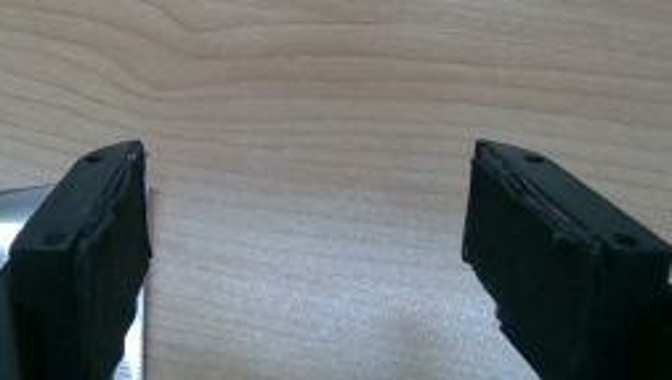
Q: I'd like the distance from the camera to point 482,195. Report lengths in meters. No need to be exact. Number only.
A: 0.10
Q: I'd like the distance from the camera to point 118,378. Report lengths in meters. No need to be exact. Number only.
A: 0.14
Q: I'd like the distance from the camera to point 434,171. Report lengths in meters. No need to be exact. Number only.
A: 0.17
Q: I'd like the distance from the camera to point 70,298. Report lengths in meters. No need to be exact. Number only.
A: 0.07
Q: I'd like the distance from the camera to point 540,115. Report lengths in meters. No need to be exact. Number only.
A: 0.18
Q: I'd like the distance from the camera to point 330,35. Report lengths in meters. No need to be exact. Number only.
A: 0.19
